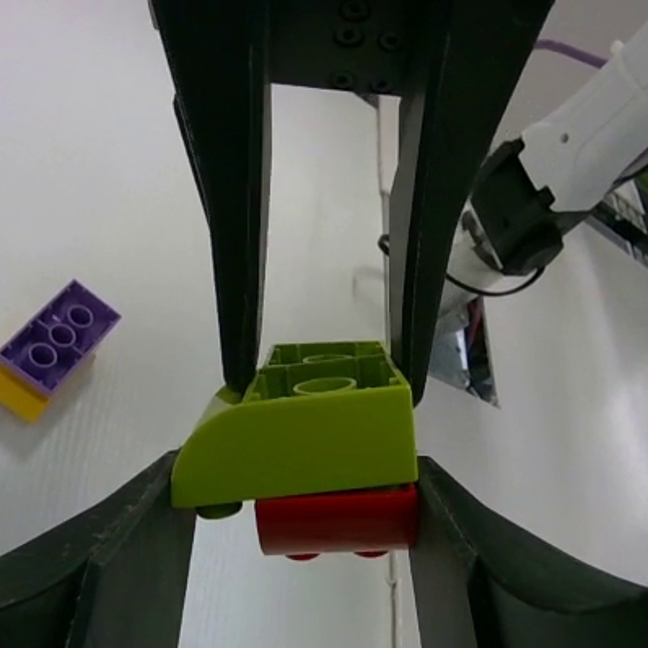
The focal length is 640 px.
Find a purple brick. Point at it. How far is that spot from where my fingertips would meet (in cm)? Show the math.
Where the fingertips would meet: pixel (301, 471), depth ≈ 14.9 cm
Purple brick: pixel (72, 324), depth ≈ 32.9 cm
Forward = object depth − fingertip depth = 32.9 − 14.9 = 18.0 cm
Right of the fingertips ≈ -12.7 cm
Down from the fingertips ≈ -5.3 cm
Straight-line distance = √(forward² + right² + down²) = √(18.0² + (-12.7)² + (-5.3)²) = 22.7 cm
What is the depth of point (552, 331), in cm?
72.2
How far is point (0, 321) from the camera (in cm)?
34.8
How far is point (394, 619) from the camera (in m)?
0.419
